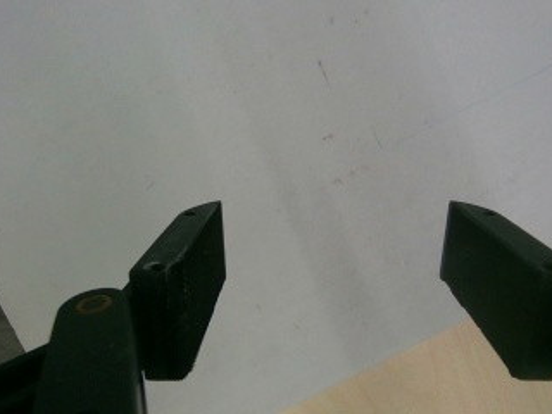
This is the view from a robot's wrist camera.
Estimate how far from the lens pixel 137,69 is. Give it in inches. Maybe 8.9in.
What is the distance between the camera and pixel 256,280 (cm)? Looks like 23.2cm.
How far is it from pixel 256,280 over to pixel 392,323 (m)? approx 0.090m
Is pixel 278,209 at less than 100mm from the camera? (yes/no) No.
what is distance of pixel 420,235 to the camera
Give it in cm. About 23.1cm from the camera.
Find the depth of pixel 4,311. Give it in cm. Depth: 23.5cm.
